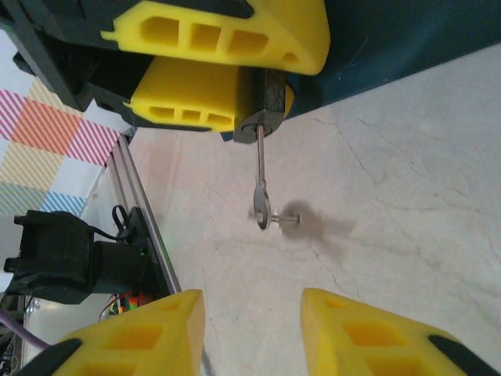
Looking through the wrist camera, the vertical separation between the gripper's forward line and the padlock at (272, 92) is 0.057 metres up.
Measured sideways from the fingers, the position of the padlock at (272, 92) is 0.006 metres right.
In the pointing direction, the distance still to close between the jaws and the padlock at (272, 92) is 0.033 metres.
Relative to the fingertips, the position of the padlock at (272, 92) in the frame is higher.
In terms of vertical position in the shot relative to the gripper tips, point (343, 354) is further down.
